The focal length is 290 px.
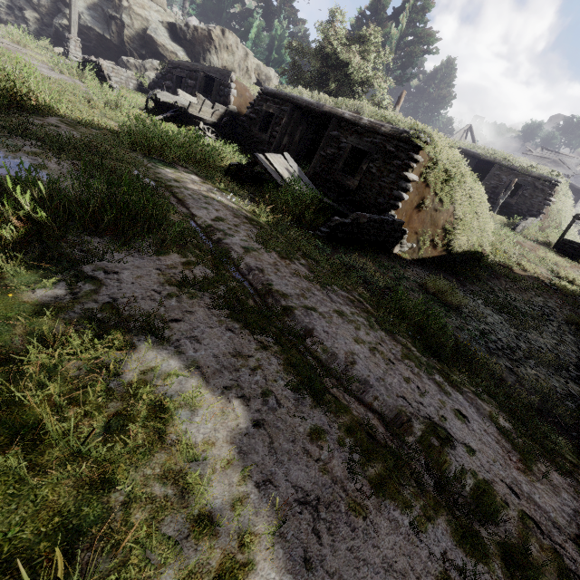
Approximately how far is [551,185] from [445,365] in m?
19.5

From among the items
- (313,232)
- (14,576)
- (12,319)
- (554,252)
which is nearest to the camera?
(14,576)

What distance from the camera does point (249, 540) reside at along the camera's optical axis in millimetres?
1426

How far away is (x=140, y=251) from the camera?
3.14 metres

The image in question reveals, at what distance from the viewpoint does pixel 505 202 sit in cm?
1819

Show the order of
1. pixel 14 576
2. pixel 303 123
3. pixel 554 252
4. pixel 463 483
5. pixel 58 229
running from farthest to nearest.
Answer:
pixel 554 252 → pixel 303 123 → pixel 58 229 → pixel 463 483 → pixel 14 576

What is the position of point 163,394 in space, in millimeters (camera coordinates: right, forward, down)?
(-824, 1890, 682)

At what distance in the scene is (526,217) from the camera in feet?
51.8

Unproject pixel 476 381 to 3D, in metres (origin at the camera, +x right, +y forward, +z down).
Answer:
(2.41, 3.76, 1.19)

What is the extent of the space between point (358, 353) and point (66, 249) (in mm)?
3085

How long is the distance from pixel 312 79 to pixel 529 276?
17150 mm

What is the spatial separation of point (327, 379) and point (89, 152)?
5.00 m

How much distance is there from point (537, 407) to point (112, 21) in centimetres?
2780

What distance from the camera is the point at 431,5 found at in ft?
96.0

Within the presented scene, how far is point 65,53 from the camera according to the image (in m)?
15.8

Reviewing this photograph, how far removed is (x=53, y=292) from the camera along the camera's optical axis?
228 centimetres

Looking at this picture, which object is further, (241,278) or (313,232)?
(313,232)

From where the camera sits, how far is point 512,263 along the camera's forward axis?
11.5 meters

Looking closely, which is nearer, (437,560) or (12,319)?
(437,560)

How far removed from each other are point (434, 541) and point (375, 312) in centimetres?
277

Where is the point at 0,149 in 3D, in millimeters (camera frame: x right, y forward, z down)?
(-3867, 3873, -1870)

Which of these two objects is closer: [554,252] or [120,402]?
[120,402]

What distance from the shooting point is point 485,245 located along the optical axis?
11633mm
